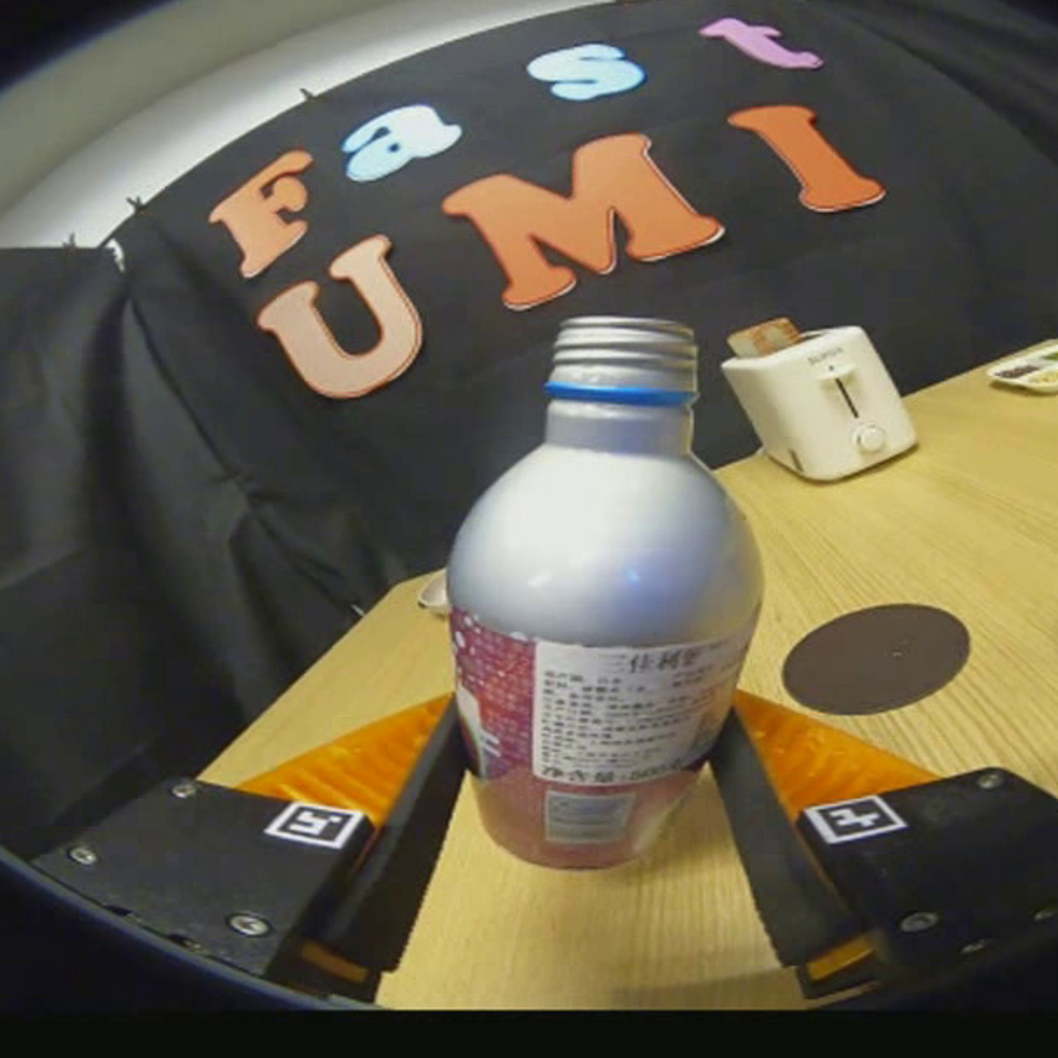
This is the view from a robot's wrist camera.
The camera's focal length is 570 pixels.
**Zoomed in at the top of this image and scrolling down, which of the white toaster or the bottle at [604, 571] comes into view first?
Options: the white toaster | the bottle**
the white toaster

**Which half, top or bottom, does the white toaster occupy after the frame is given a three-quarter turn clockwise?
Options: top | bottom**
top

**Where should a robot be, left or right of the white toaster, to pull it away from the side edge of the picture it's nearest?
Options: left | right**
left

**Someone says the white toaster is farther from the camera than the bottle at [604, 571]. Are they right?
Options: no | yes**
yes

**Using the usual image convention with the origin at the top-left corner, which has a smaller row index: the bottle at [604, 571] or the white toaster?
Options: the bottle | the white toaster**
the white toaster

**Considering only the white toaster and the bottle at [604, 571], is the bottle at [604, 571] in the foreground or the background?
Options: the foreground | the background**
the foreground

